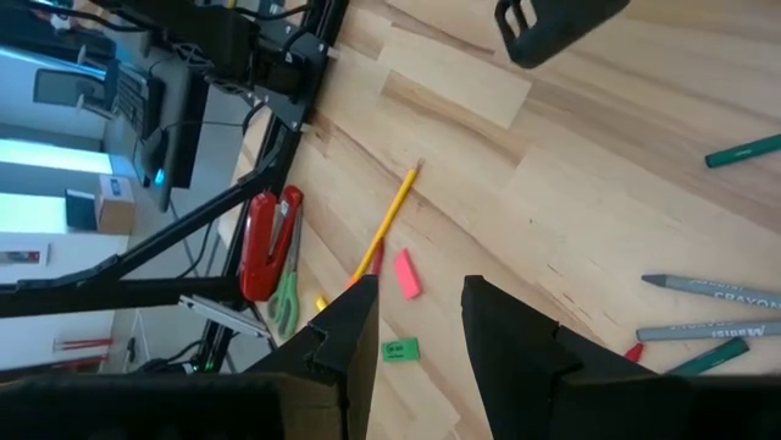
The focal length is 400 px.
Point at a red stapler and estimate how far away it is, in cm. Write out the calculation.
Pixel: (270, 220)
Edges: (248, 298), (276, 201)
Size in pixels = sqrt((276 - 248)^2 + (298 - 201)^2) = 101 px
True size: about 15.3 cm
Depth = focal length * true size / size in pixels = 400 * 15.3 / 101 = 60.6 cm
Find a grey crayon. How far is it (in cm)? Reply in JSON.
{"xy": [760, 298], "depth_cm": 21.2}
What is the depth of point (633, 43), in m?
0.266
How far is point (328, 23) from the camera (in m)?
0.516
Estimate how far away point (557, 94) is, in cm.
30.4
